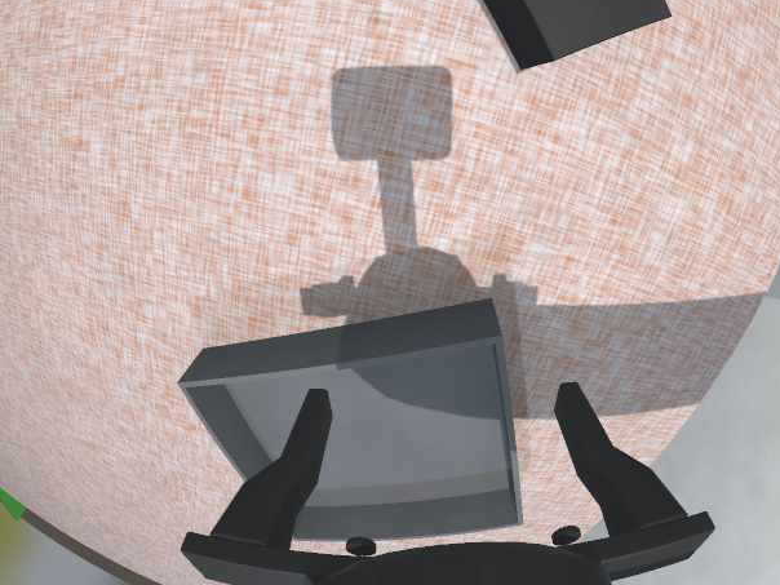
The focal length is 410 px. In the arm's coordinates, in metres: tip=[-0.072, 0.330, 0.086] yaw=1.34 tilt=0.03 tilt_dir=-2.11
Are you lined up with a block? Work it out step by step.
Block: at (566, 5)
Spot straight below the gripper: (438, 260)
Gap right in the image ≈ 0.046 m
Gap up in the image ≈ 0.122 m
Image right, in the arm's axes = (cos(yaw), sin(yaw)) = (cos(1.34), sin(1.34)) = (0.229, 0.973)
Image up, in the arm's axes = (-sin(yaw), cos(yaw)) = (-0.973, 0.229)
Move = gap right * image right + gap up * image up = 0.046 * (0.229, 0.973) + 0.122 * (-0.973, 0.229) = (-0.108, 0.073) m
New position = tip + move = (-0.072, 0.330) + (-0.108, 0.073) = (-0.180, 0.403) m
Distance to move = sqrt((-0.108)^2 + 0.073^2) = 0.130 m
Lined up (within 0.02 m)? 0.130 >= 0.02, so no
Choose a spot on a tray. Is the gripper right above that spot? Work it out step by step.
Tray: at (385, 425)
Spot straight below the gripper: (438, 260)
Gap right in the image ≈ -0.037 m
Gap up in the image ≈ -0.123 m
Image right, in the arm's axes = (cos(yaw), sin(yaw)) = (cos(1.34), sin(1.34)) = (0.229, 0.973)
Image up, in the arm's axes = (-sin(yaw), cos(yaw)) = (-0.973, 0.229)
Move = gap right * image right + gap up * image up = -0.037 * (0.229, 0.973) + (-0.123) * (-0.973, 0.229) = (0.111, -0.064) m
New position = tip + move = (-0.072, 0.330) + (0.111, -0.064) = (0.039, 0.266) m
Distance to move = sqrt(0.111^2 + (-0.064)^2) = 0.128 m
Lined up (within 0.02 m)? 0.128 >= 0.02, so no
